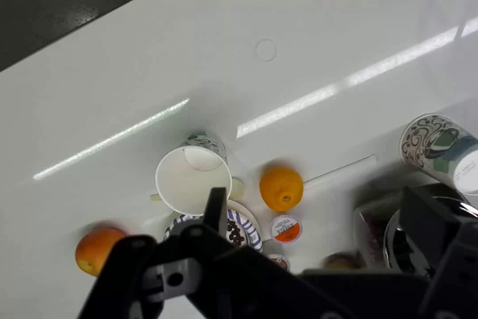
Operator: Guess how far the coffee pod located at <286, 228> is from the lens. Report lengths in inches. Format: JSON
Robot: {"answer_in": 18.6}
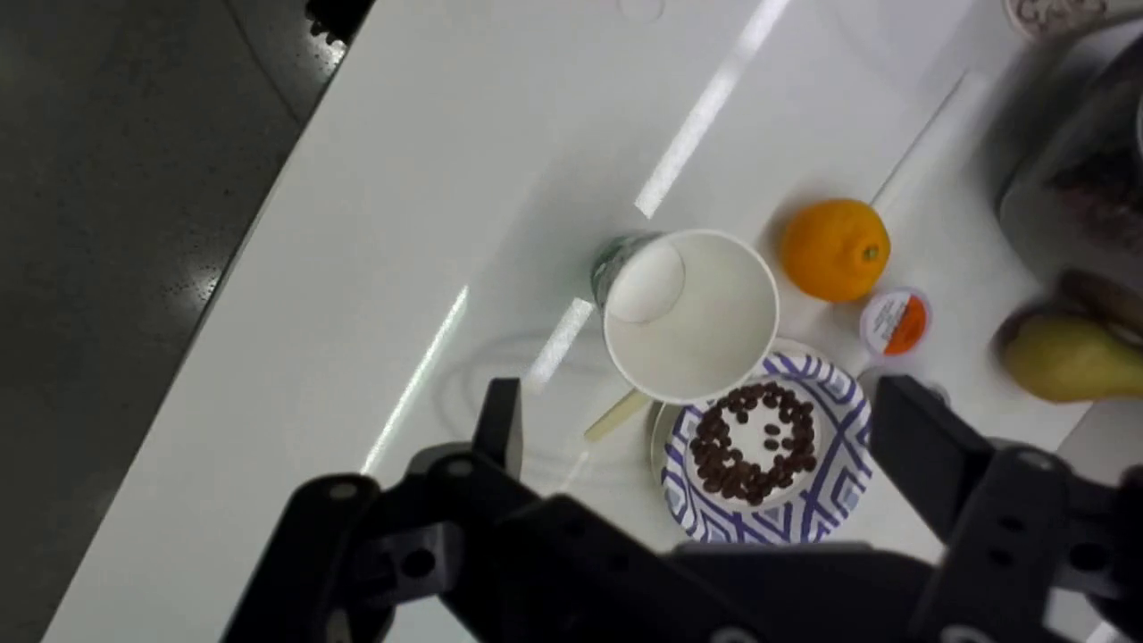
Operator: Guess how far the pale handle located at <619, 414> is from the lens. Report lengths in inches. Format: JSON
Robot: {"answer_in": 17.6}
